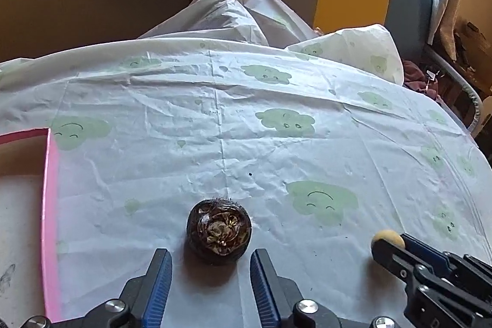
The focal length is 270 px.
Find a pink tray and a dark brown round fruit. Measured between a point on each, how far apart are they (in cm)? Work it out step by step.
Pink tray: pixel (49, 228), depth ~ 14.6 cm
Dark brown round fruit: pixel (219, 233), depth ~ 15.9 cm
Gap in the image plane ~ 10.8 cm
Depth gap = 15.9 - 14.6 = 1.3 cm
Total distance = sqrt(gap in the image plane**2 + depth gap**2) = sqrt(10.8**2 + 1.3**2) = 10.9 cm
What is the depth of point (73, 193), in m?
0.185
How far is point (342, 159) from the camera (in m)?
0.247
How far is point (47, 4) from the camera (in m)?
0.779
